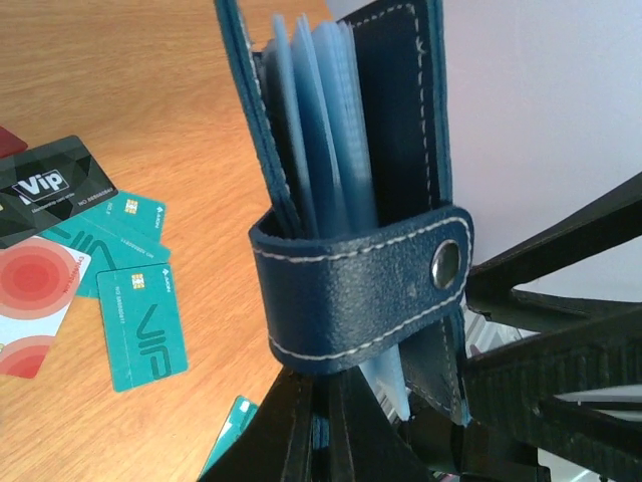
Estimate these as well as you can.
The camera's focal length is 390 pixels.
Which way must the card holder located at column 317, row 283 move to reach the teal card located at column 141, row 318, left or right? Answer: Left
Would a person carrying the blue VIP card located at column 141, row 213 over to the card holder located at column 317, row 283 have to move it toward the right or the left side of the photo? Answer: Right
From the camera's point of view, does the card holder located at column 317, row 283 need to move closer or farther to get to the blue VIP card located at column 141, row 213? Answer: Farther
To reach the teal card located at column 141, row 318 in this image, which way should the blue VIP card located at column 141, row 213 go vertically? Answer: Down
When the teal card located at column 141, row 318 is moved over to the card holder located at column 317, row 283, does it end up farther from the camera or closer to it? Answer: Closer
